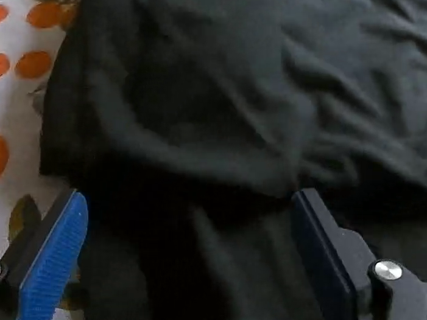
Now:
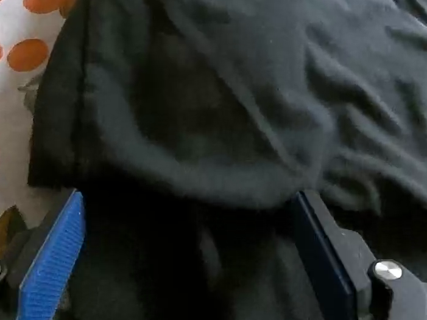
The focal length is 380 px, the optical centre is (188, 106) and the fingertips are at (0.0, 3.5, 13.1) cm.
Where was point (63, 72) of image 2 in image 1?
[66, 78]
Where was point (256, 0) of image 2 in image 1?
[236, 6]
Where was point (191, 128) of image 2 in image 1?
[181, 118]
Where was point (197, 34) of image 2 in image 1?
[184, 39]
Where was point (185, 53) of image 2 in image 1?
[174, 56]
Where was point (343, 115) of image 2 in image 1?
[321, 102]
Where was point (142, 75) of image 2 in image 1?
[137, 77]
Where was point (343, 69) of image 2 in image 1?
[319, 62]
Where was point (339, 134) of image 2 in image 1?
[317, 119]
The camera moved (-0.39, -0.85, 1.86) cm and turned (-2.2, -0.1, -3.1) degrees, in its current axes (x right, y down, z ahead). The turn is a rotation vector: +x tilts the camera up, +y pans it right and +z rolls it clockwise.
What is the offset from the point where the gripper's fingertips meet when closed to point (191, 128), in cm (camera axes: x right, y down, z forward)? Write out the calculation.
In image 1: (181, 118)
Lens distortion: small
With the camera's turn undone = (181, 118) rotated by (2.2, 0.1, 3.1) degrees = (181, 103)
Disparity in y = 103 - 128 = -25 px
Pixels from centre = 103 - 106 = -3 px
Depth = (focal length * move down - pixels from centre * move ahead) / disparity = (380 * (-0.85) - (-3) * 1.86) / (-25) = (-323 - (-5.58)) / (-25) = -317.42 / (-25) = 12.7 cm
Right of the camera = (x - centre x) * depth / focal length = (191 - 188) * 12.7 / 380 = 0.1 cm
Down from the camera = (y - centre y) * depth / focal length = (128 - 106) * 12.7 / 380 = 0.7 cm
Offset = (right, down, depth) - fingertips = (0.1, 0.7, 12.7) - (0.0, 3.5, 13.1) = (0.1, -2.8, -0.4) cm
Between the fingers? no
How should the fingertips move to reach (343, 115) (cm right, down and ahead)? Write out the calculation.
In image 1: (321, 102)
Lens distortion: too large to triangulate
Depth by eye: about 14.3 cm
Right of the camera: about 6.2 cm
Down from the camera: about 0.4 cm
Offset = (right, down, depth) - fingertips = (6.2, 0.4, 14.3) - (0.0, 3.5, 13.1) = (6.2, -3.1, 1.2) cm
Between the fingers? no
